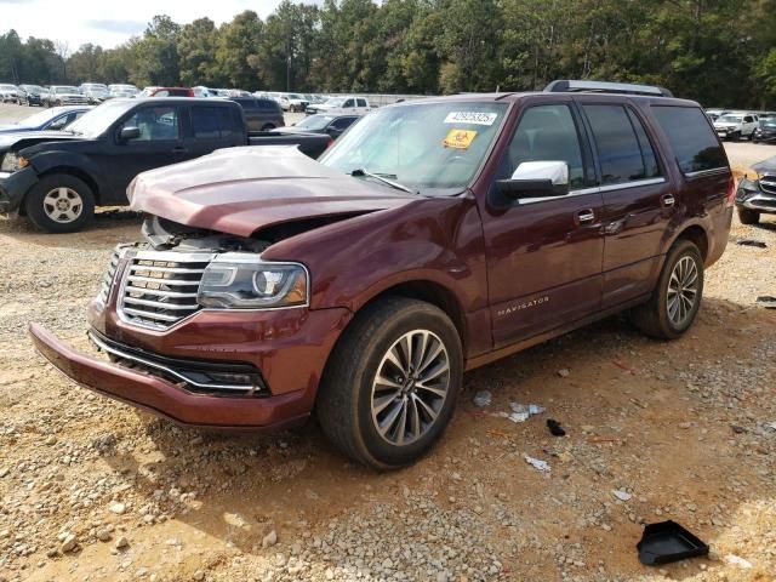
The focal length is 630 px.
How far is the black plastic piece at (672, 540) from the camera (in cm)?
277.5
